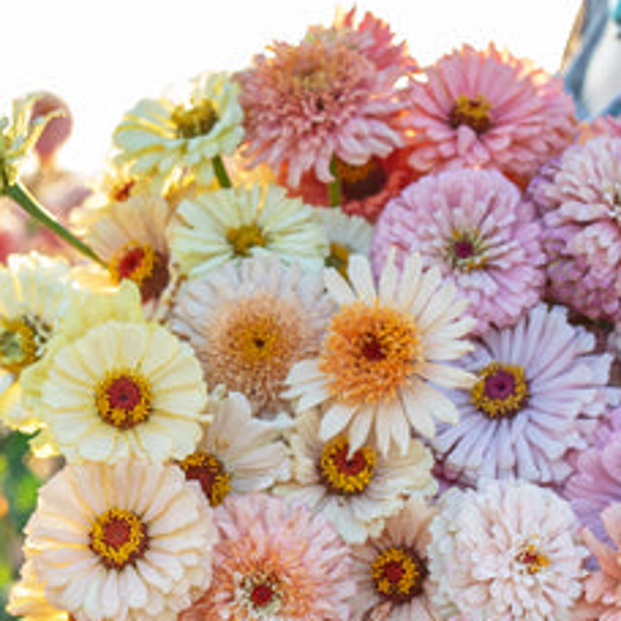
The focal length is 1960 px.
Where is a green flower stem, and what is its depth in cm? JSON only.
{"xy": [50, 221], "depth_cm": 92.0}
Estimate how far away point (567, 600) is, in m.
0.810
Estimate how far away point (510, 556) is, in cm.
80.4
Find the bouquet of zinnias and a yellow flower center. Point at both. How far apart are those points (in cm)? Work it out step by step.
Bouquet of zinnias: at (499, 497), depth ≈ 82.1 cm
Yellow flower center: at (369, 352), depth ≈ 83.3 cm
Offset across the image ≈ 8.2 cm
Depth offset = 83.3 − 82.1 = 1.2 cm
Total distance = √(offset across the image² + depth offset²) = √(8.2² + 1.2²) = 8.3 cm
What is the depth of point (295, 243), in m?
0.895
